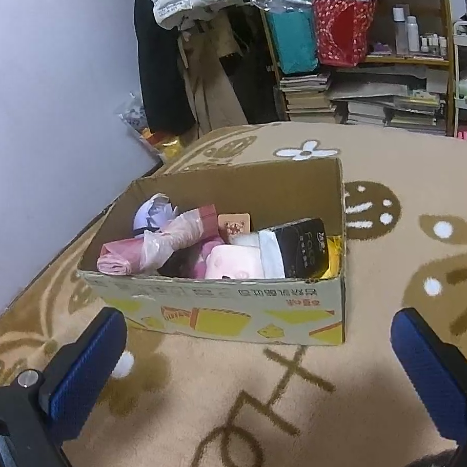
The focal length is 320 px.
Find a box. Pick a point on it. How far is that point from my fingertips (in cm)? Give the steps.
Where the fingertips would meet: pixel (262, 307), depth ≈ 12.9 cm
Box: pixel (278, 192), depth ≈ 33.7 cm
Ahead = object depth − fingertip depth = 33.7 − 12.9 = 20.8 cm
Right of the fingertips ≈ 1.9 cm
Down from the fingertips ≈ -6.6 cm
Distance = √(ahead² + right² + down²) = √(20.8² + 1.9² + (-6.6)²) = 21.9 cm
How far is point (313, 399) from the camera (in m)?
0.243
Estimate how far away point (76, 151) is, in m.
1.186
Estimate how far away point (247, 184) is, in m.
0.339
